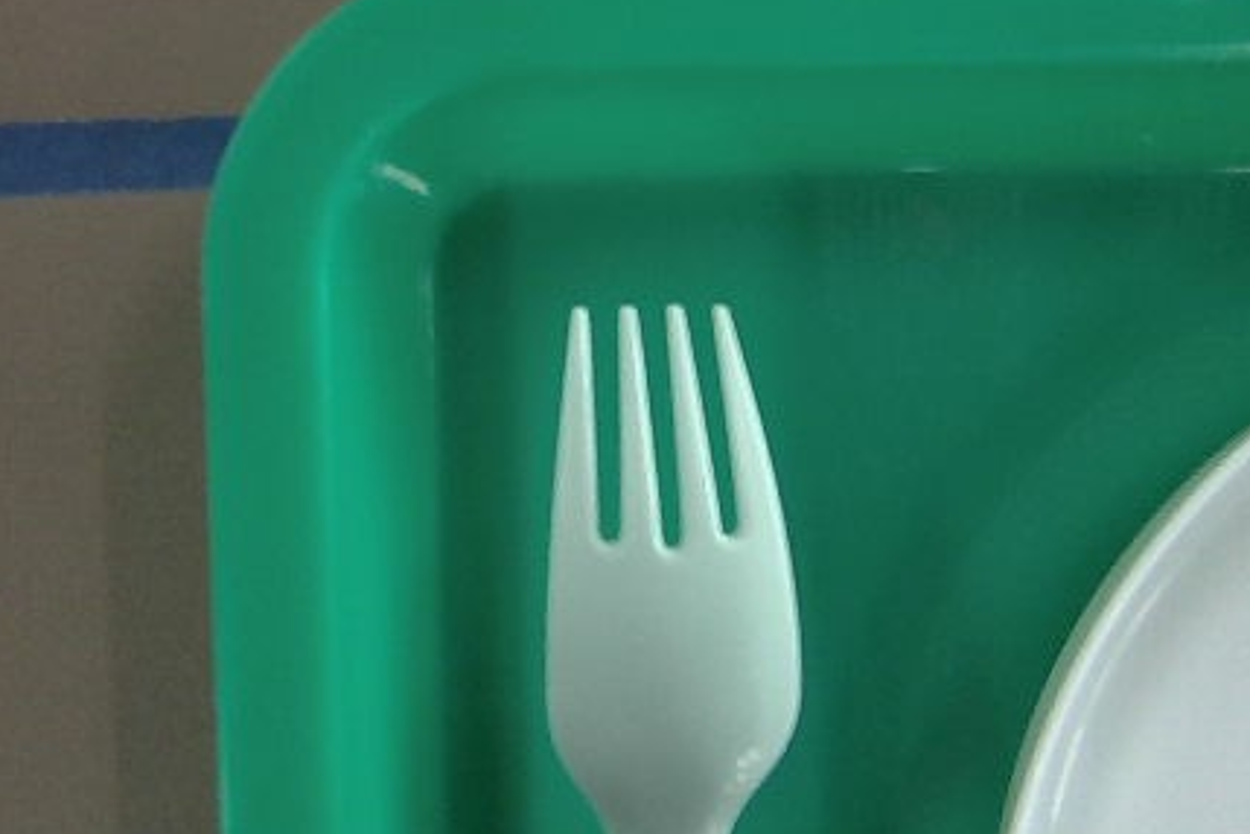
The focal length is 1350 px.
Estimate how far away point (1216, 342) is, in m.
0.188
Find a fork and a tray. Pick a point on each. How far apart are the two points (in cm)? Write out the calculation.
Fork: at (674, 637), depth ≈ 13.9 cm
Tray: at (1035, 214), depth ≈ 18.6 cm
Offset in the image plane ≈ 7.2 cm
Depth offset = 18.6 − 13.9 = 4.7 cm
Total distance = √(offset in the image plane² + depth offset²) = √(7.2² + 4.7²) = 8.6 cm
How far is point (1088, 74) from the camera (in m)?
0.157
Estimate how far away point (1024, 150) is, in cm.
18.2
